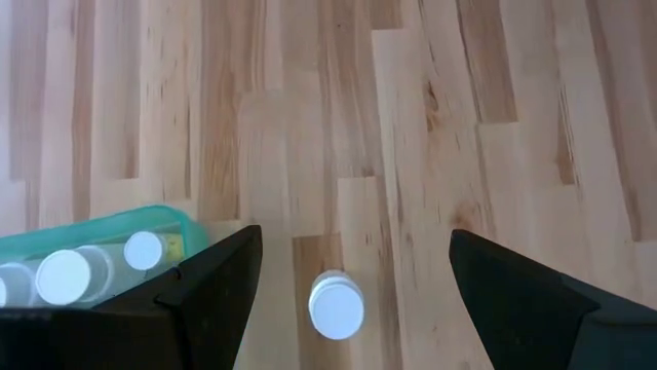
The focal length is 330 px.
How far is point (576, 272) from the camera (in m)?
0.301
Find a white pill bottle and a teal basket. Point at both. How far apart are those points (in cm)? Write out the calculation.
White pill bottle: at (336, 304), depth ≈ 22.3 cm
Teal basket: at (98, 238), depth ≈ 23.7 cm
Gap in the image plane ≈ 17.6 cm
Depth gap = 23.7 - 22.3 = 1.4 cm
Total distance = √(gap in the image plane² + depth gap²) = √(17.6² + 1.4²) = 17.7 cm
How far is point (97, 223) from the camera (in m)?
0.231
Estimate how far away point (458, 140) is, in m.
0.315
